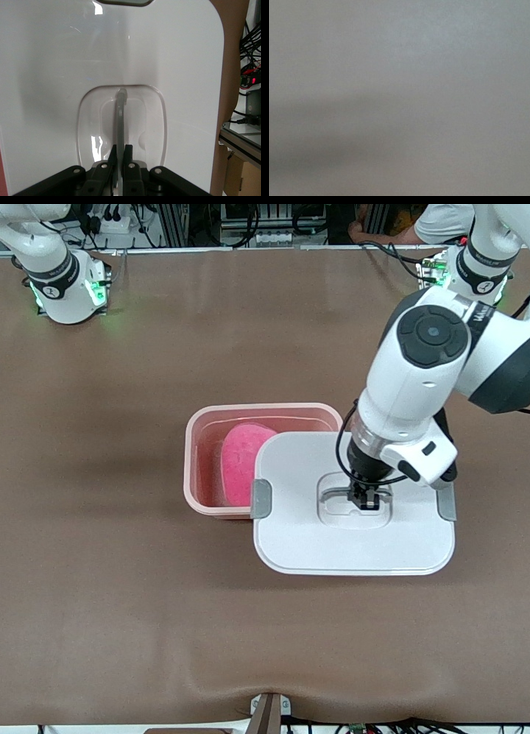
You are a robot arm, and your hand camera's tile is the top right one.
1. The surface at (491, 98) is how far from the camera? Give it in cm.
58.4 centimeters
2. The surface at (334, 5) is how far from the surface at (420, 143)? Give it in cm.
30.9 centimeters
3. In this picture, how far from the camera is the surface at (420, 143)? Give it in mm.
591 millimeters
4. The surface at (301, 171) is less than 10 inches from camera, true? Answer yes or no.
no
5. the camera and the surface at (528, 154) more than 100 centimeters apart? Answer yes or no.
no
